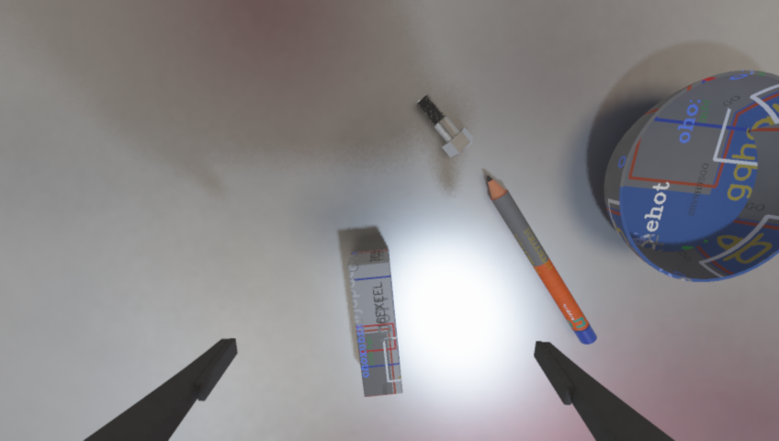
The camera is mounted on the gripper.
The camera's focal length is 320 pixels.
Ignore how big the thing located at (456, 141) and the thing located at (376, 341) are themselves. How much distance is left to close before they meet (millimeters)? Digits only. 57
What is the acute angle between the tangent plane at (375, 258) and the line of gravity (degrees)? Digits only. 2
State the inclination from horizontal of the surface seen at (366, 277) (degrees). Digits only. 0
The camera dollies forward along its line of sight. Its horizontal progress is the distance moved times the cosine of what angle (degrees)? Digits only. 78
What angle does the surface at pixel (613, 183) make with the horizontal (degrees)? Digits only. 73
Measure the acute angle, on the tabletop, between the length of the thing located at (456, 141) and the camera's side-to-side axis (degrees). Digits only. 48
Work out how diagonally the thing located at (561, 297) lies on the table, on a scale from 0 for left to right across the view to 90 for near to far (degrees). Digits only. 55
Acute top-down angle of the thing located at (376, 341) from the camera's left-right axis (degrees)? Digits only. 85
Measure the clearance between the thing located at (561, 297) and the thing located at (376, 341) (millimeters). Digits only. 59
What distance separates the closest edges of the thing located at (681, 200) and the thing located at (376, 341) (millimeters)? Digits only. 109
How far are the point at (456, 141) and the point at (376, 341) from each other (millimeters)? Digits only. 106
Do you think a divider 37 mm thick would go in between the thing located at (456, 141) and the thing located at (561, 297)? no
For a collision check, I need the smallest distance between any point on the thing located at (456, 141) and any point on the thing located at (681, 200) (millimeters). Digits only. 67
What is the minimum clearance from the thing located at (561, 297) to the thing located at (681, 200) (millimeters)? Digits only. 34
